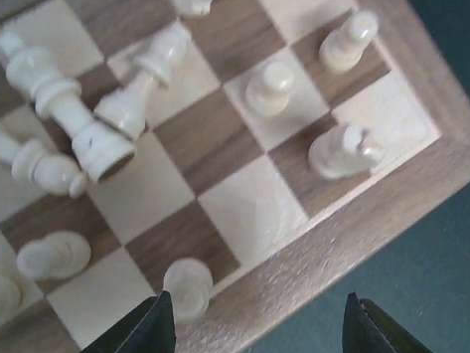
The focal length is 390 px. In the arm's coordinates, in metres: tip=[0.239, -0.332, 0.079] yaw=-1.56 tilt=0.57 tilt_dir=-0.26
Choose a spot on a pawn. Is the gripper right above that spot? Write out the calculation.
Pawn: pixel (341, 51)
Spot straight below the gripper: (239, 287)
Gap right in the image ≈ 0.035 m
Gap up in the image ≈ 0.086 m
Image right, in the arm's axes = (cos(yaw), sin(yaw)) = (cos(-1.56), sin(-1.56)) = (0.011, -1.000)
Image up, in the arm's axes = (-sin(yaw), cos(yaw)) = (1.000, 0.011)
Move = gap right × image right + gap up × image up = 0.035 × (0.011, -1.000) + 0.086 × (1.000, 0.011) = (0.086, -0.034) m
Target = tip + move = (0.239, -0.332) + (0.086, -0.034) = (0.325, -0.366) m
Distance to move = √(0.086² + (-0.034)²) = 0.092 m
Lined up (within 0.02 m)? 0.092 ≥ 0.02, so no
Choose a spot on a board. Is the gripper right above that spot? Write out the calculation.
Board: pixel (220, 188)
Spot straight below the gripper: (239, 287)
Gap right in the image ≈ -0.008 m
Gap up in the image ≈ 0.036 m
Image right, in the arm's axes = (cos(yaw), sin(yaw)) = (cos(-1.56), sin(-1.56)) = (0.011, -1.000)
Image up, in the arm's axes = (-sin(yaw), cos(yaw)) = (1.000, 0.011)
Move = gap right × image right + gap up × image up = -0.008 × (0.011, -1.000) + 0.036 × (1.000, 0.011) = (0.036, 0.008) m
Target = tip + move = (0.239, -0.332) + (0.036, 0.008) = (0.275, -0.324) m
Distance to move = √(0.036² + 0.008²) = 0.037 m
Lined up (within 0.02 m)? 0.037 ≥ 0.02, so no
